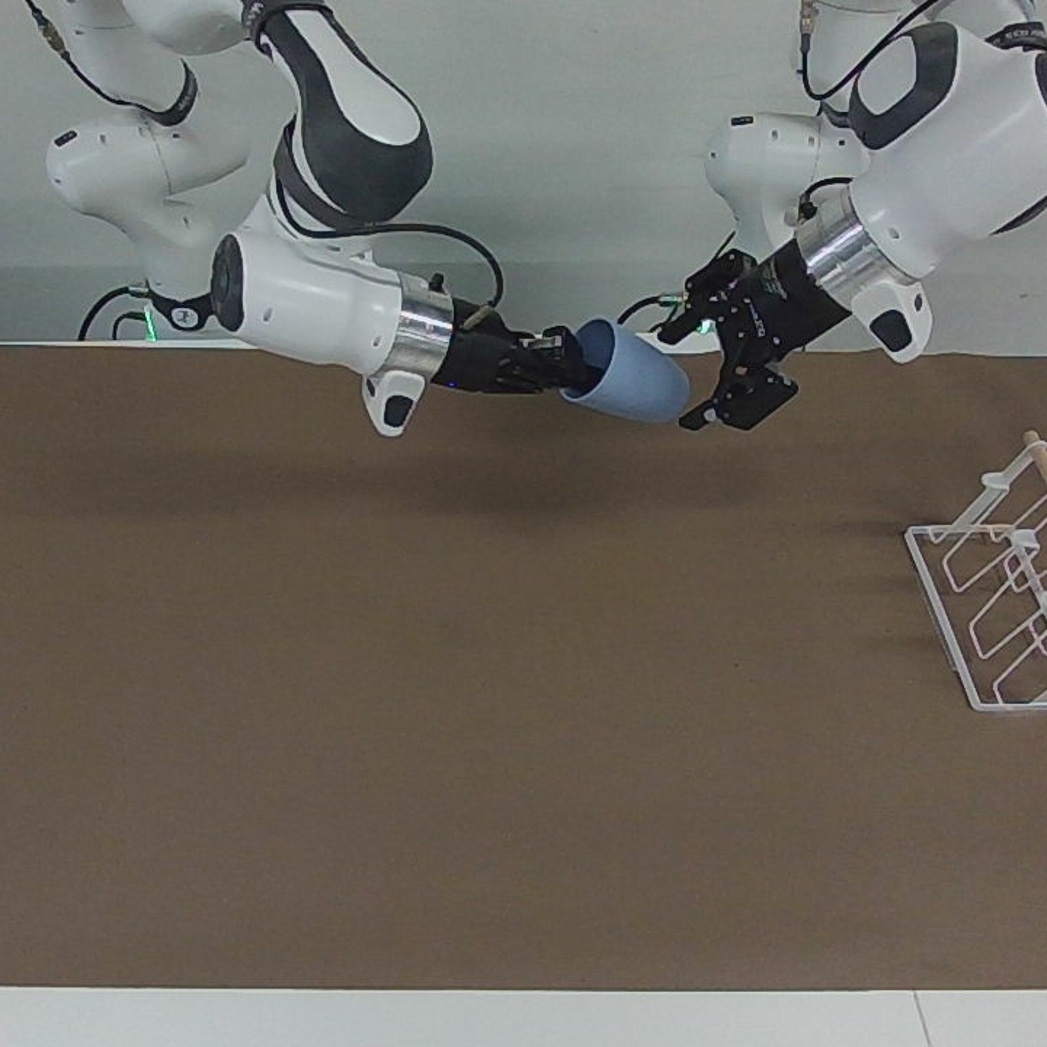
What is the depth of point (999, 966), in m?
0.796
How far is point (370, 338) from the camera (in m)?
0.690
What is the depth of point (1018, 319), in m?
2.072
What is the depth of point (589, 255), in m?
1.891
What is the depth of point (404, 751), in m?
0.906
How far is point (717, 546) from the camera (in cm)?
106.1
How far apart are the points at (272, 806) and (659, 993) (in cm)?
39.2
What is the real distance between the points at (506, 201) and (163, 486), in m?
1.007
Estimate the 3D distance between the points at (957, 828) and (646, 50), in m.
1.310
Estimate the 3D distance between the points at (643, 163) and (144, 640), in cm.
130.8
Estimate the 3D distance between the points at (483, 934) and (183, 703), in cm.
38.1
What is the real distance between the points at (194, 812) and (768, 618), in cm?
64.0
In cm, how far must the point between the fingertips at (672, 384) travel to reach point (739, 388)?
8.3
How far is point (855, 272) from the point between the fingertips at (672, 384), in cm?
20.0
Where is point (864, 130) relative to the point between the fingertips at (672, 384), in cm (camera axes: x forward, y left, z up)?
-17.0, -9.7, 15.5
